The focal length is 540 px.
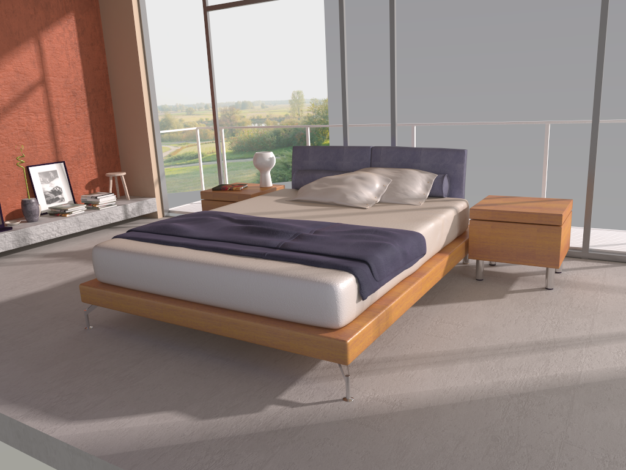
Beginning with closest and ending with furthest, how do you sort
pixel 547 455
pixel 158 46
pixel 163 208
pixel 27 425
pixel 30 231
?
pixel 547 455 → pixel 27 425 → pixel 30 231 → pixel 163 208 → pixel 158 46

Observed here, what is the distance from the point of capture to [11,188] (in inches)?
231

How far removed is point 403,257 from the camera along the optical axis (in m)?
3.07

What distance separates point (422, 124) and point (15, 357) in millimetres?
4300

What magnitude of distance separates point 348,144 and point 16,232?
134 inches

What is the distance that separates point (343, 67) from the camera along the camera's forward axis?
5.22 metres

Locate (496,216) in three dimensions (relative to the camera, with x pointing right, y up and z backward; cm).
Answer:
(131, 13, -388)

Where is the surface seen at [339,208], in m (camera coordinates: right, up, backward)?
(0.20, 0.20, -4.17)

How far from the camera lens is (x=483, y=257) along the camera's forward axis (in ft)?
13.1

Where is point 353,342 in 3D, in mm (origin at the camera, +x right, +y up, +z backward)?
(192, -507, -2562)

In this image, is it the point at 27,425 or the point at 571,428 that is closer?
the point at 571,428

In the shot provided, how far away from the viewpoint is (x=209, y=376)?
9.43ft

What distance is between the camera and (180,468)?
2.16 meters

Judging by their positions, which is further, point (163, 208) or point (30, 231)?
point (163, 208)

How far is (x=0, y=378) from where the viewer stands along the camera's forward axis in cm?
296

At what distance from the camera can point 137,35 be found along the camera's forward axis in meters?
6.40

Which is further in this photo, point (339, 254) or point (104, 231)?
point (104, 231)

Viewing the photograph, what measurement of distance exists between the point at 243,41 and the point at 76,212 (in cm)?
1888

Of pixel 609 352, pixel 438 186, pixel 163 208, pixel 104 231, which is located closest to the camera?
pixel 609 352

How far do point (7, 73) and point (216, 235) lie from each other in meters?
3.89

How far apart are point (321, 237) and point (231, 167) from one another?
2145 centimetres

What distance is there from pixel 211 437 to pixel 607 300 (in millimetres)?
2764

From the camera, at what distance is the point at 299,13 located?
77.5ft
